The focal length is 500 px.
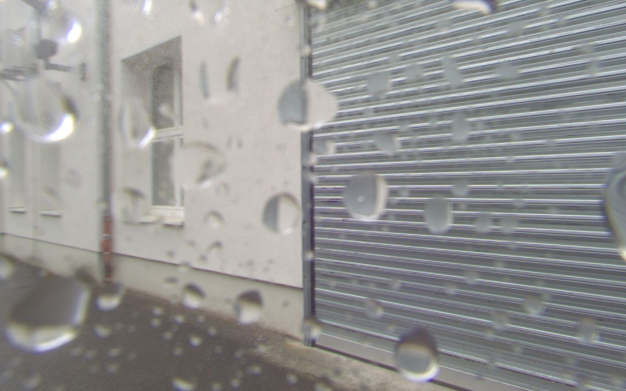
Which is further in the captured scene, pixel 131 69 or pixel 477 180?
pixel 131 69

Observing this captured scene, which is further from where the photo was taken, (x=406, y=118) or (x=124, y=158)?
(x=124, y=158)

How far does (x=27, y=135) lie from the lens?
11.4 meters

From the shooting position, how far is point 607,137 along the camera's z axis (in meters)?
2.94

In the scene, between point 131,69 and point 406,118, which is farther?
point 131,69

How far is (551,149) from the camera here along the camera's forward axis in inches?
124

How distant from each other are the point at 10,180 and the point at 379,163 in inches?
404

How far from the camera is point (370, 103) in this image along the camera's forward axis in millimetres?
4189

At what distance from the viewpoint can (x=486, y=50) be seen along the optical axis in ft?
11.2

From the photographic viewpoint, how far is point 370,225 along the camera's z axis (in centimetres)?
417

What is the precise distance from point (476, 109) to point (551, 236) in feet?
3.22

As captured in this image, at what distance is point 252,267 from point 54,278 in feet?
16.6

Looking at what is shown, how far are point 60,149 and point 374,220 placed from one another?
320 inches

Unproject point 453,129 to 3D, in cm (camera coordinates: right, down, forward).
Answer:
(103, -46, 363)

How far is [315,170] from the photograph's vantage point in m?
4.71

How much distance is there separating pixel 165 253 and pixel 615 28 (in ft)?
18.4

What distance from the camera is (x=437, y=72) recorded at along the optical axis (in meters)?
3.70

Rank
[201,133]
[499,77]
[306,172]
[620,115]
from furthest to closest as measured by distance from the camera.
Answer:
[201,133], [306,172], [499,77], [620,115]

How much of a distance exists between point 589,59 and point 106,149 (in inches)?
263

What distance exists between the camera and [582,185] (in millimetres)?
3026

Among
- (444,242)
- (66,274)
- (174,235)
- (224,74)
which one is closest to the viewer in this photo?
(444,242)

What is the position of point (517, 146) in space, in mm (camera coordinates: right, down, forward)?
(1375, -317, 3315)

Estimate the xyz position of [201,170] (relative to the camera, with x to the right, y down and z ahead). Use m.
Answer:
(-1.34, -0.29, 6.07)
